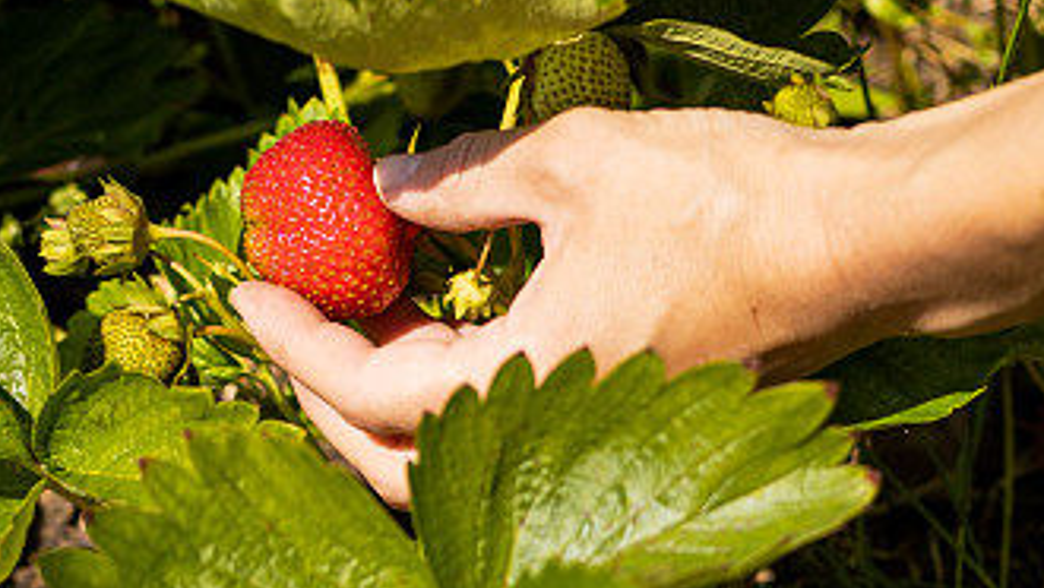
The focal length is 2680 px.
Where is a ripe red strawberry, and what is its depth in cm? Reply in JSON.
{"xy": [324, 222], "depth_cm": 62.8}
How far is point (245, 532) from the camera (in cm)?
58.5
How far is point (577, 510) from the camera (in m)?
0.576
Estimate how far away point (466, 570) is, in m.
0.580
